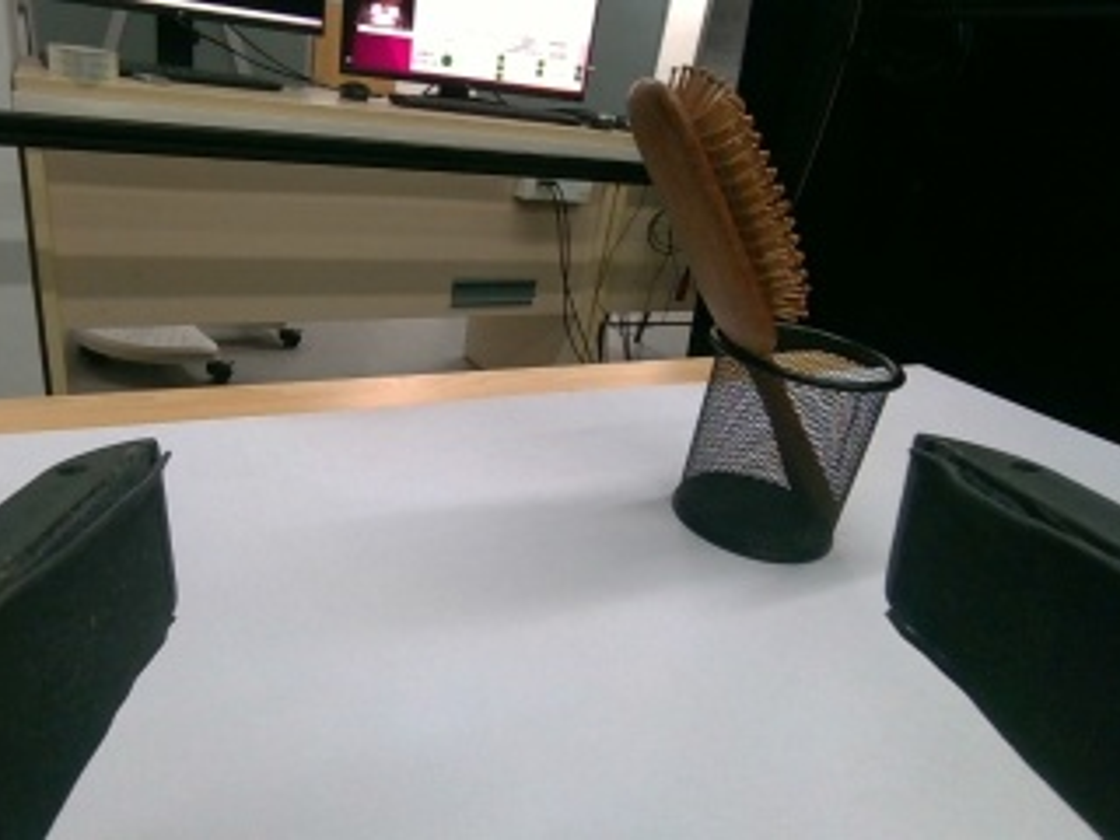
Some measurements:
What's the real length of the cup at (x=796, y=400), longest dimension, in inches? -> 5.0 inches
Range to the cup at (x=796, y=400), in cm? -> 34.0 centimeters
